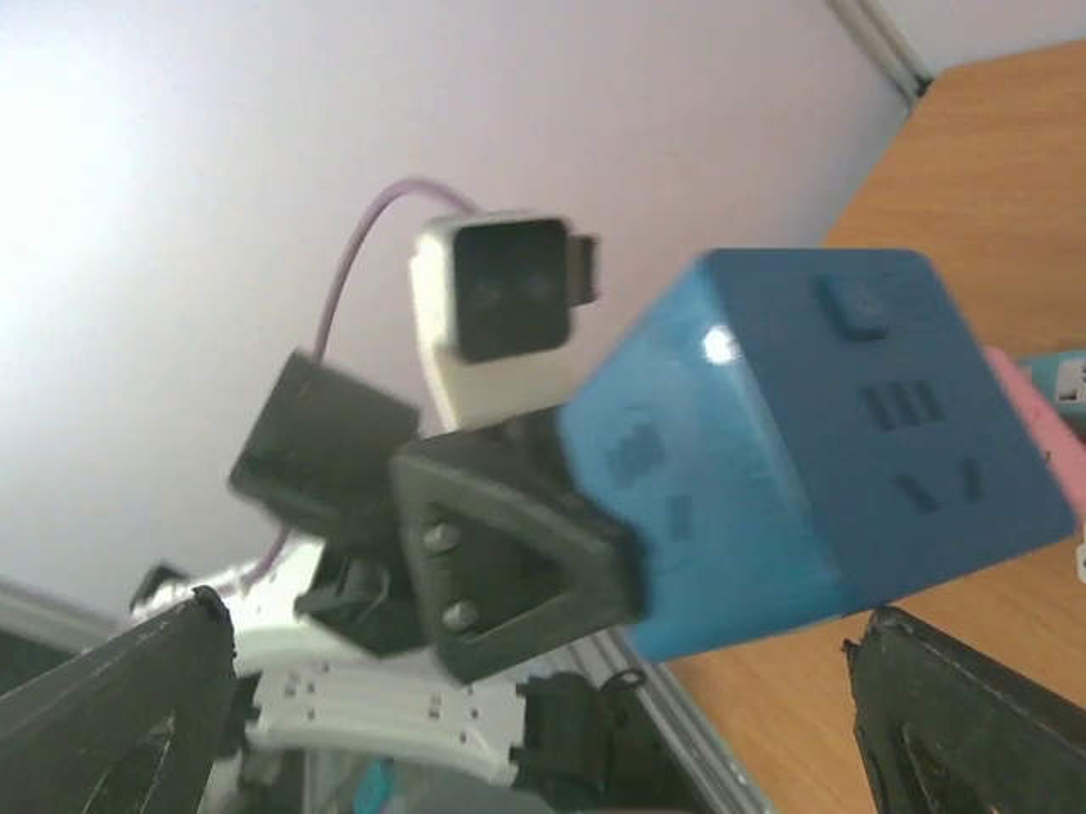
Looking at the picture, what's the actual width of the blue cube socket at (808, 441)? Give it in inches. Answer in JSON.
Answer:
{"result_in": 2.9}
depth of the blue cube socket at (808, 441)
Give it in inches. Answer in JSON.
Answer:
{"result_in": 3.7}
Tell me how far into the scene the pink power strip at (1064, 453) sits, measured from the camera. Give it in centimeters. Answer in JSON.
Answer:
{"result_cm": 38.5}
